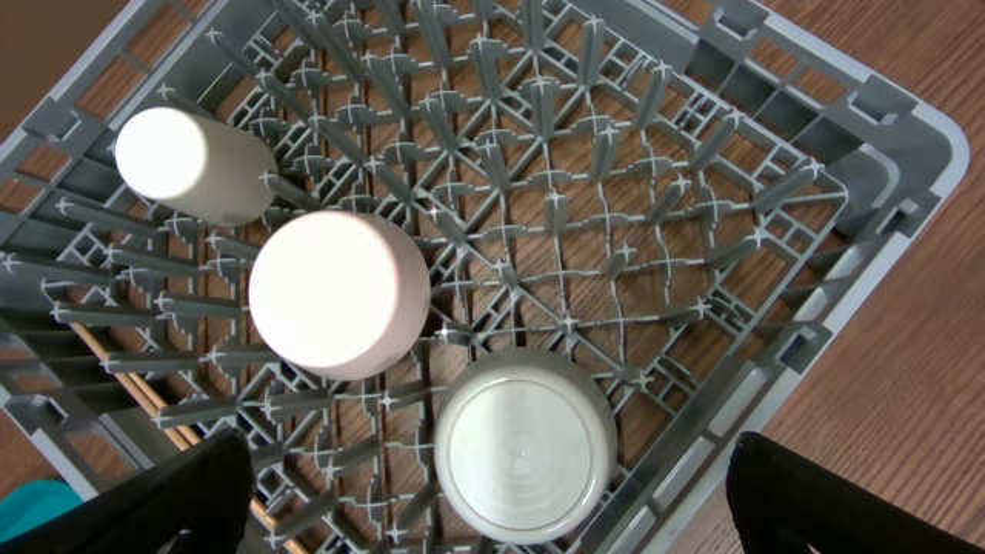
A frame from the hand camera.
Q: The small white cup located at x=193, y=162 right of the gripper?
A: no
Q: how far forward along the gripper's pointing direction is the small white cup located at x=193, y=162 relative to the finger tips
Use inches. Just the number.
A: 9
